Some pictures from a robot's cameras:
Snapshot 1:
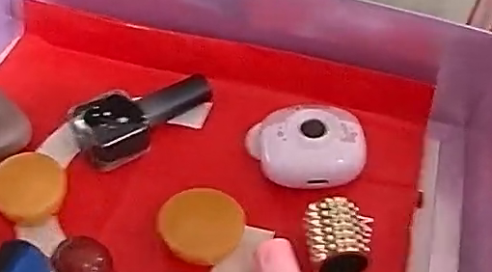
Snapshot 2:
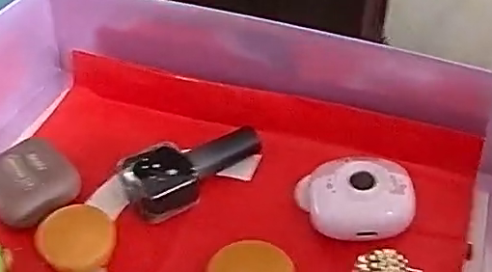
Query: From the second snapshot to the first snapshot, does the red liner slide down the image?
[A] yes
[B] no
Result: B
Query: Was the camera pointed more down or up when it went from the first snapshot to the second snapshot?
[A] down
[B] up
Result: B
